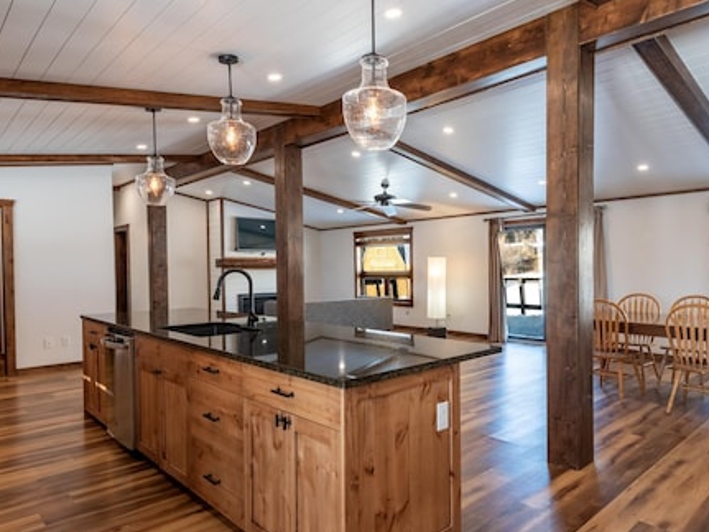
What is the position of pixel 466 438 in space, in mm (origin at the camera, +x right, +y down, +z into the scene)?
(838, 1280, 3586)

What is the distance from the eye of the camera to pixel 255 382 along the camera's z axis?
7.14ft

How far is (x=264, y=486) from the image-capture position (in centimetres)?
215

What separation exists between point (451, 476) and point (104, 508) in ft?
6.27

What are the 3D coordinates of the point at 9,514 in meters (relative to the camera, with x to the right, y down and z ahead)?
(-1.78, 1.30, 2.76)

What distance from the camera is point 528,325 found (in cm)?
882

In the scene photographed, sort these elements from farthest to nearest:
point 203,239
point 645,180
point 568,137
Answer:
point 203,239, point 645,180, point 568,137

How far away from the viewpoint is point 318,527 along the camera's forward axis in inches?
73.3

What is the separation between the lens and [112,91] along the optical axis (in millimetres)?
3956

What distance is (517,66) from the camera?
321 cm

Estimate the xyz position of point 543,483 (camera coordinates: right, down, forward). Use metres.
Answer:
(1.10, 1.26, 2.76)

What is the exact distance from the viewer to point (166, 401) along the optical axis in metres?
2.98

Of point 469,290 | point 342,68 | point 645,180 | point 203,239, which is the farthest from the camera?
point 203,239

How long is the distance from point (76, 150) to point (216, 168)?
1.54m

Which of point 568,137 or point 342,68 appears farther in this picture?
point 342,68

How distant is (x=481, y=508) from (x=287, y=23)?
290cm

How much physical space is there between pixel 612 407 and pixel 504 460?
1.71 m

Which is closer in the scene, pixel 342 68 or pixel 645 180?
pixel 342 68

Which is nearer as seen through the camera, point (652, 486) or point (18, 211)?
point (652, 486)

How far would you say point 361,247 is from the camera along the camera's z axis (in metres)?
11.3

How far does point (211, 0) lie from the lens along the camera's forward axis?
2.67 meters

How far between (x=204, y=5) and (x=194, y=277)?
337 inches

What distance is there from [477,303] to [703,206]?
3948 millimetres
